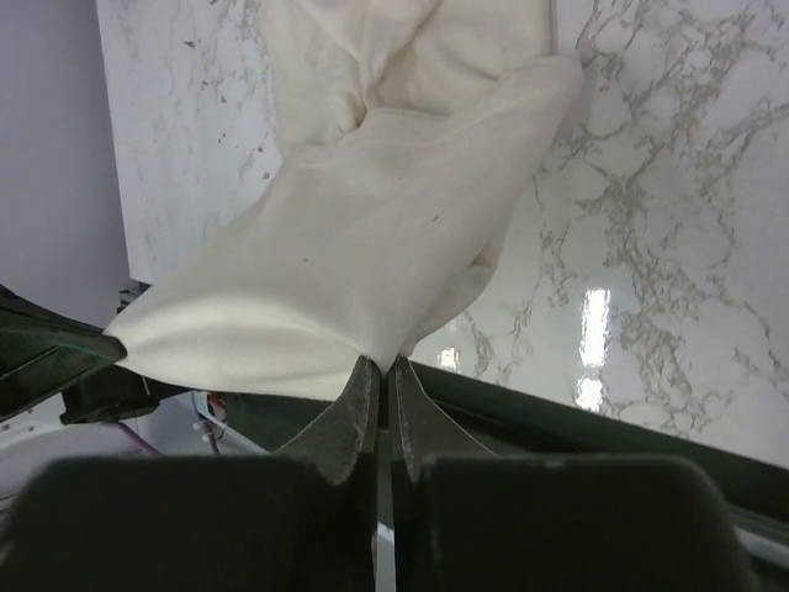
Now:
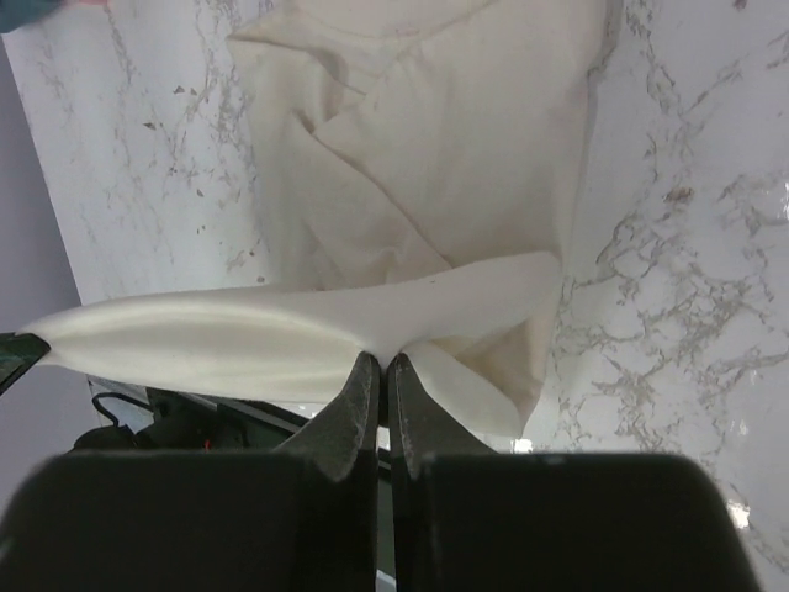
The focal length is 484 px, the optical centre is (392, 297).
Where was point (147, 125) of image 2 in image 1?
[188, 44]
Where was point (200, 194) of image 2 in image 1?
[223, 100]
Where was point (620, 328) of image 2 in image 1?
[604, 122]
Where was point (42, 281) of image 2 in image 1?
[97, 229]
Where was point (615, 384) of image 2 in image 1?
[601, 197]
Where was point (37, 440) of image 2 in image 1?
hidden
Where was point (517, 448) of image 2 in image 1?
[497, 313]
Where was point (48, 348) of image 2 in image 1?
moved
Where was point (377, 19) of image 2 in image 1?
out of view
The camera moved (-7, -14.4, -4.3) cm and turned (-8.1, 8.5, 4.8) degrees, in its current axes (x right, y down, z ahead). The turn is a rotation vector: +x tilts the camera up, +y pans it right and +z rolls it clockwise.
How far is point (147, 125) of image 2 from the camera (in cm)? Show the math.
Match in image 1: (188, 44)
Lens distortion: small
Without the rotation = (188, 44) rotated by (8.1, -8.5, -4.8) degrees = (44, -53)
Disparity in y = -53 − 125 = -178 px
Pixels from centre = -53 − 297 = -350 px
Depth = (focal length × move down − pixels from centre × move ahead) ÷ disparity = (484 × (-14.4) − (-350) × (-4.3)) ÷ (-178) = (-6969.6 − 1505) ÷ (-178) = -8474.6 ÷ (-178) = 47.6 cm
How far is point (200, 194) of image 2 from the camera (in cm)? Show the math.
Match in image 1: (223, 100)
Lens distortion: small
Without the rotation = (223, 100) rotated by (8.1, -8.5, -4.8) degrees = (99, 17)
Disparity in y = 17 − 194 = -177 px
Pixels from centre = 17 − 297 = -280 px
Depth = (focal length × move down − pixels from centre × move ahead) ÷ disparity = (484 × (-14.4) − (-280) × (-4.3)) ÷ (-177) = (-6969.6 − 1204) ÷ (-177) = -8173.6 ÷ (-177) = 46.2 cm
